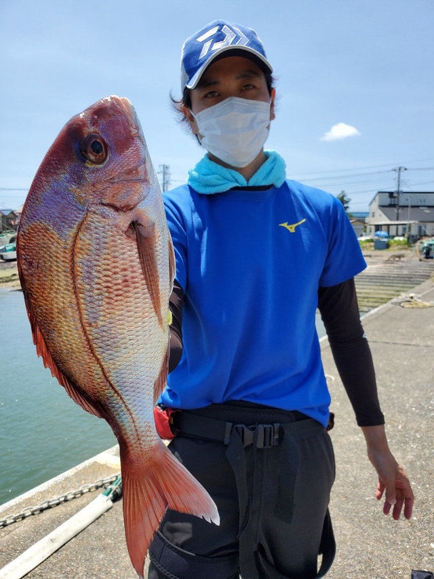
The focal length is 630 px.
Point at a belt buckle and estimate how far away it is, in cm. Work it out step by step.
Location: (258, 434)
Opposite edges: (233, 428), (278, 436)
Apparent span = √((278 − 233)² + (436 − 428)²) = 46 px
Actual span ≈ 9.4 cm
Depth = focal length × actual span ÷ apparent span = 630 × 9.4 ÷ 46 = 128.7 cm
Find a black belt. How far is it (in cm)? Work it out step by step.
Location: (227, 428)
Opposite edges: (173, 425), (317, 424)
Apparent span = √((317 − 173)² + (425 − 424)²) = 144 px
Actual span ≈ 29.9 cm
Depth = focal length × actual span ÷ apparent span = 630 × 29.9 ÷ 144 = 130.8 cm
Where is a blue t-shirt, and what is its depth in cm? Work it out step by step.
Location: (257, 292)
Opposite edges: (243, 398), (269, 189)
Apparent span = √((269 − 243)² + (398 − 189)²) = 211 px
Actual span ≈ 44.7 cm
Depth = focal length × actual span ÷ apparent span = 630 × 44.7 ÷ 211 = 133.5 cm
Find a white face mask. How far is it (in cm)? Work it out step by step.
Location: (234, 129)
Opposite edges: (199, 139), (269, 119)
Apparent span = √((269 − 199)² + (139 − 119)²) = 73 px
Actual span ≈ 17.0 cm
Depth = focal length × actual span ÷ apparent span = 630 × 17.0 ÷ 73 = 146.7 cm
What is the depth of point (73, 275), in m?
1.04
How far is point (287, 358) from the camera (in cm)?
132.1
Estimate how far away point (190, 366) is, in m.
1.33
